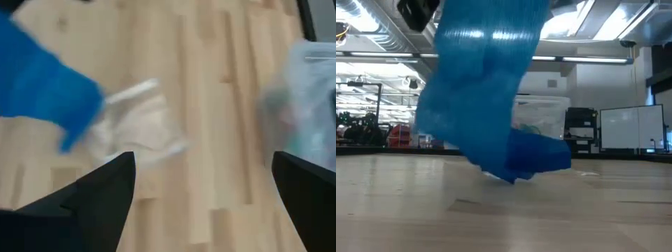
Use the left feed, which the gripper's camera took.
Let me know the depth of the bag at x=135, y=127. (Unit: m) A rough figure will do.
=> Around 0.43 m.
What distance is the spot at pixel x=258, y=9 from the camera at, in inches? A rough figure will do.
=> Around 21 in.
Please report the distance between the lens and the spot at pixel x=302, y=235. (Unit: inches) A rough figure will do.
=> Around 3 in.
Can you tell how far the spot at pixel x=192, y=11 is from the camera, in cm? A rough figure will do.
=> Around 51 cm.
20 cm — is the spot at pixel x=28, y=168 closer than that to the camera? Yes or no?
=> No.
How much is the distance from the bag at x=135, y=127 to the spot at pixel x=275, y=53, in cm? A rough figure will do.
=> Around 36 cm.
